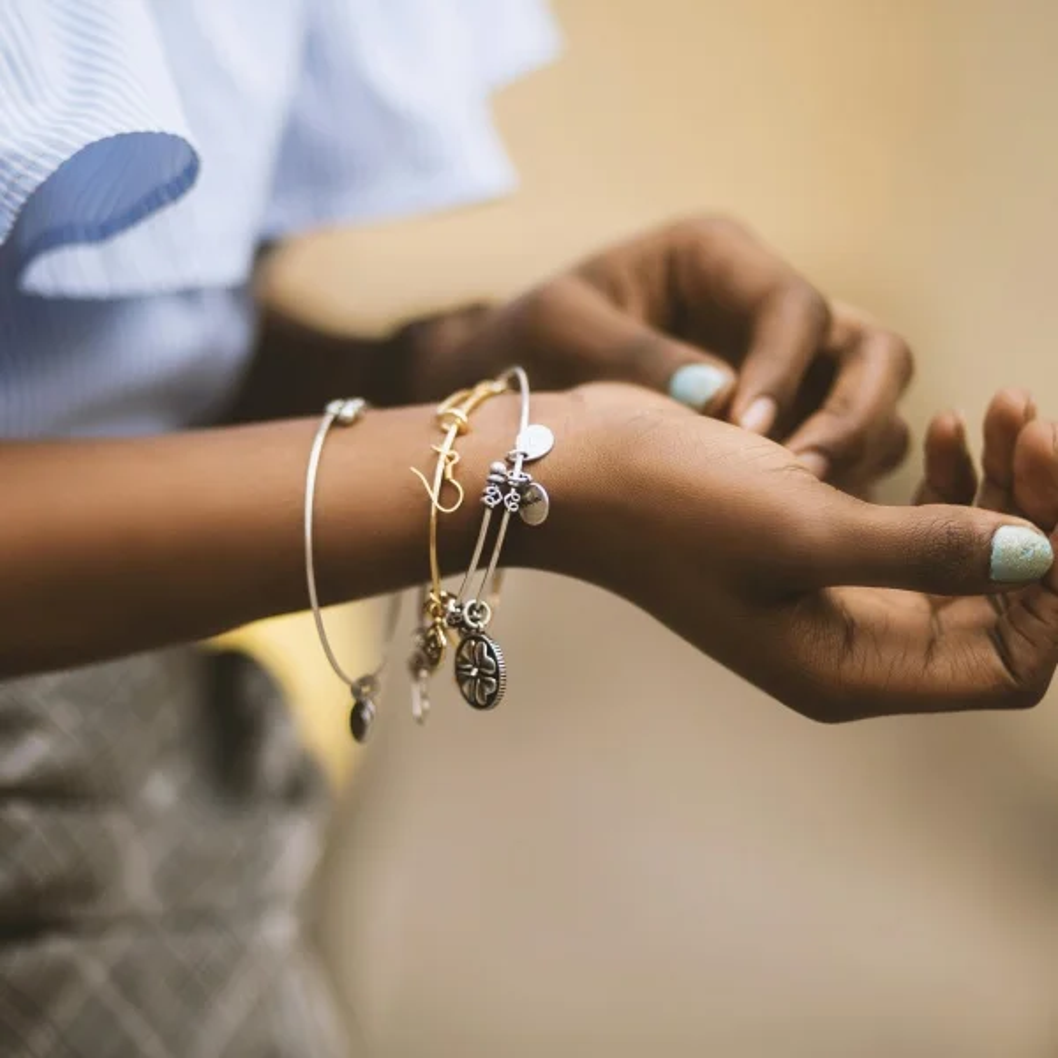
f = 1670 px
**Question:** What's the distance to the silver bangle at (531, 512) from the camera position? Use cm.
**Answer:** In camera coordinates, the silver bangle at (531, 512) has a depth of 36.9 centimetres.

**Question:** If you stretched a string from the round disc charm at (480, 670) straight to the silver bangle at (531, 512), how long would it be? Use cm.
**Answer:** Going straight from the round disc charm at (480, 670) to the silver bangle at (531, 512) covers 3.7 centimetres.

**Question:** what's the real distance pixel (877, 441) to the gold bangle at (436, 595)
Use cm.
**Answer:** The real-world distance between pixel (877, 441) and the gold bangle at (436, 595) is approximately 11.8 centimetres.

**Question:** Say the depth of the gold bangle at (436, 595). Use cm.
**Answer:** From the viewpoint of this photo, the gold bangle at (436, 595) is 38.4 centimetres away.

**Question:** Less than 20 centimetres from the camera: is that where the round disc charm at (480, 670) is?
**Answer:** no

